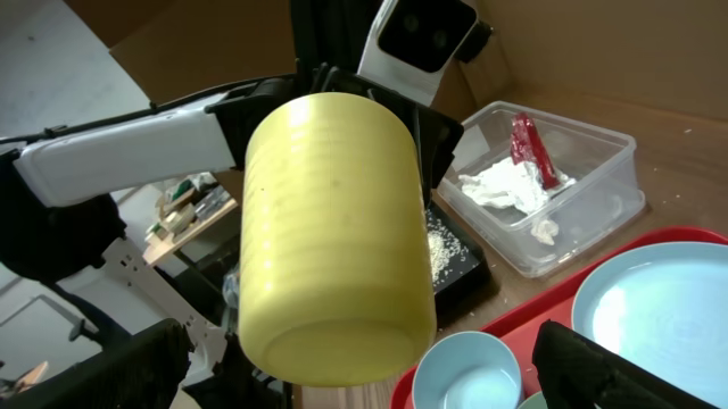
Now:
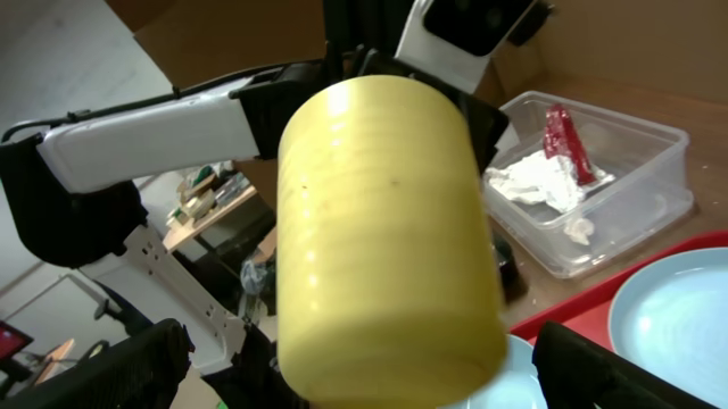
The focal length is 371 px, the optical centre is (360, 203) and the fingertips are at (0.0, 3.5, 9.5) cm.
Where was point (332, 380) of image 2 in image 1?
[283, 347]
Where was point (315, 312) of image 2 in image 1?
[268, 290]
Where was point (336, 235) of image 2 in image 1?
[286, 227]
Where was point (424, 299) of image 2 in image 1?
[357, 275]
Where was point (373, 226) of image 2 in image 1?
[316, 219]
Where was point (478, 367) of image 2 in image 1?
[407, 337]
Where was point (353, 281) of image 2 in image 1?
[299, 262]
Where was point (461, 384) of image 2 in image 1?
[394, 353]
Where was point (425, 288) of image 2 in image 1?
[359, 266]
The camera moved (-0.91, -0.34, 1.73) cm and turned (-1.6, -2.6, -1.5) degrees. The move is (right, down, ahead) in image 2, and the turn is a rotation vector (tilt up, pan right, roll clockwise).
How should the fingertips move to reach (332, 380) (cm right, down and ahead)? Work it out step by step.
Same point in image 1: (283, 347)
Lens distortion: small
With the camera's turn undone = (283, 347) rotated by (1.6, 2.6, 1.5) degrees = (298, 332)
Parallax in y = 332 - 380 = -48 px
Pixels from centre = 332 - 203 = 129 px
Depth = (focal length * move down - pixels from centre * move ahead) / parallax = (371 * (-0.34) - 129 * 1.73) / (-48) = (-126.14 - 223.17) / (-48) = -349.31 / (-48) = 7.3 cm
Right of the camera = (x - centre x) * depth / focal length = (332 - 360) * 7.3 / 371 = -0.6 cm
Down from the camera = (y - centre y) * depth / focal length = (380 - 203) * 7.3 / 371 = 3.5 cm
Offset = (right, down, depth) - fingertips = (-0.6, 3.5, 7.3) - (0.0, 3.5, 9.5) = (-0.6, 0.0, -2.2) cm
Between the fingers? yes
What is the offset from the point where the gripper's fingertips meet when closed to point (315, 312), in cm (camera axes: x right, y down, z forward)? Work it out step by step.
Same point in image 1: (268, 290)
Lens distortion: small
With the camera's turn undone = (268, 290) rotated by (1.6, 2.6, 1.5) degrees = (284, 276)
Parallax in y = 276 - 312 = -36 px
Pixels from centre = 276 - 203 = 73 px
Depth = (focal length * move down - pixels from centre * move ahead) / parallax = (371 * (-0.34) - 73 * 1.73) / (-36) = (-126.14 - 126.29) / (-36) = -252.43 / (-36) = 7.0 cm
Right of the camera = (x - centre x) * depth / focal length = (315 - 360) * 7.0 / 371 = -0.8 cm
Down from the camera = (y - centre y) * depth / focal length = (312 - 203) * 7.0 / 371 = 2.1 cm
Offset = (right, down, depth) - fingertips = (-0.8, 2.1, 7.0) - (0.0, 3.5, 9.5) = (-0.8, -1.4, -2.5) cm
Between the fingers? no
